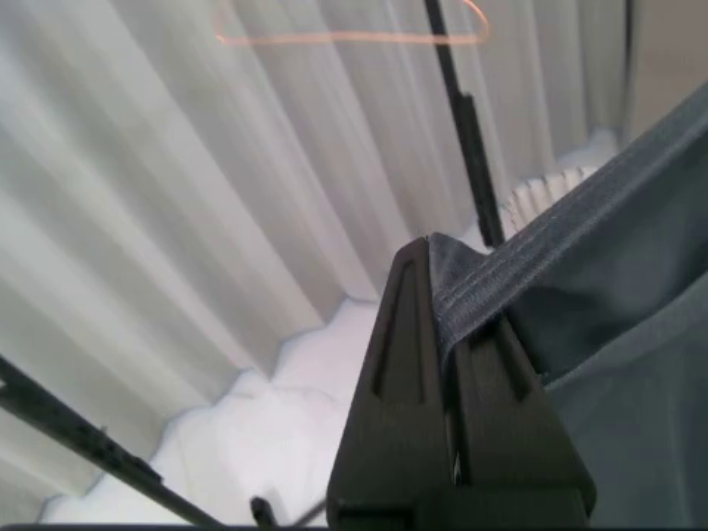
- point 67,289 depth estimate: 117.3 centimeters
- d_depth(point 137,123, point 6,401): 50.2 centimeters
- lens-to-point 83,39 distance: 97.0 centimeters
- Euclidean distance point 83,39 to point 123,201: 33.4 centimeters
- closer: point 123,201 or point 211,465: point 123,201
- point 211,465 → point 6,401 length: 84.7 centimeters
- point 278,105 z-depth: 117.7 centimeters
